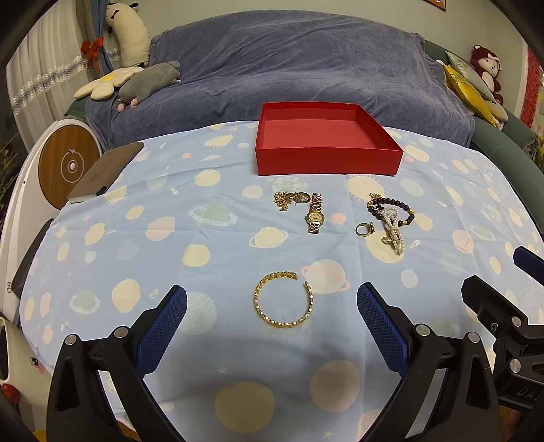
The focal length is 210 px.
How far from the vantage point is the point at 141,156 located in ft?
1.363

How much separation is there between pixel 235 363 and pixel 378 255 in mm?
192

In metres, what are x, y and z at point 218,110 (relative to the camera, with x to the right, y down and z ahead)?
(-0.242, -0.525, 0.808)

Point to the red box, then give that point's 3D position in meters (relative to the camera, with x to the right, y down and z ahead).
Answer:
[326, 160], at (0.082, -0.104, 0.302)

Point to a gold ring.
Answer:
[364, 230]

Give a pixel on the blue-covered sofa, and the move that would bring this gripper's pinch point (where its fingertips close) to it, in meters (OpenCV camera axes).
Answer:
(306, 68), offset (0.186, -0.929, 0.788)

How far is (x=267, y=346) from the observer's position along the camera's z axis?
0.552ft

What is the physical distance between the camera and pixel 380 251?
8.93 inches

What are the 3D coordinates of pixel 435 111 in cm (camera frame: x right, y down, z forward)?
(82.8, -60.2, 71.0)

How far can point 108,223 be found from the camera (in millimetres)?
279

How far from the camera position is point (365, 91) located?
2.441 ft

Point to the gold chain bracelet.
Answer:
(284, 299)

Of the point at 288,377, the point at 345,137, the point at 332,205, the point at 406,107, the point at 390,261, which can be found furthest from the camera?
the point at 406,107

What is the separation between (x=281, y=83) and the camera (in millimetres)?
768

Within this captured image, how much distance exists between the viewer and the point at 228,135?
43.3 centimetres

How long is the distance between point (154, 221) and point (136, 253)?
58 millimetres

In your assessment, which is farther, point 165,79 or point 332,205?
point 165,79

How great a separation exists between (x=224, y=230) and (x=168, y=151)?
0.936 feet

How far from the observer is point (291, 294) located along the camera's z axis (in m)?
0.201

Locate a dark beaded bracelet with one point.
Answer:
(391, 207)

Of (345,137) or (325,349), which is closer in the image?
(325,349)

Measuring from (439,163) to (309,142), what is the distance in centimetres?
31.0

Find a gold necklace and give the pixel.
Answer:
[284,201]
